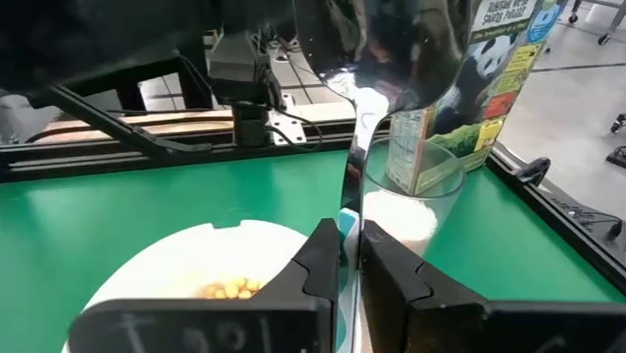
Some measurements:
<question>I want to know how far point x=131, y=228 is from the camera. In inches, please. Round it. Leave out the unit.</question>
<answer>16</answer>
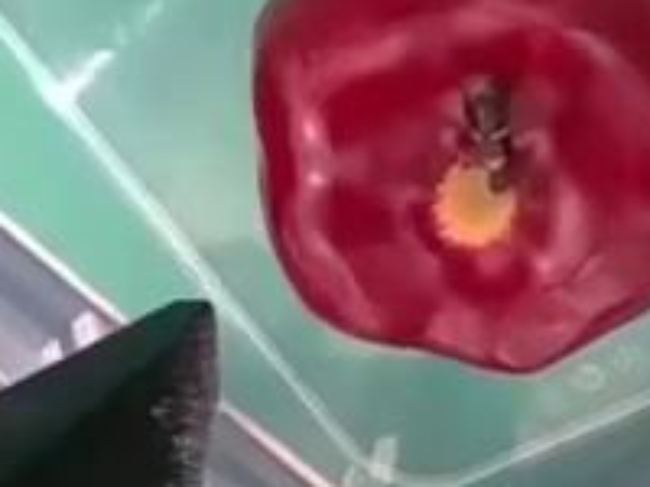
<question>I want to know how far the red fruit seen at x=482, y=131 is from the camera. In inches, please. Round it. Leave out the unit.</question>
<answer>5</answer>
